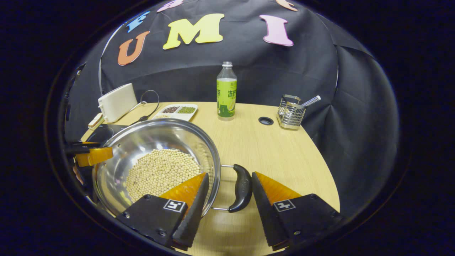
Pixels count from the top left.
For the bottle, the width is 61 millimetres.
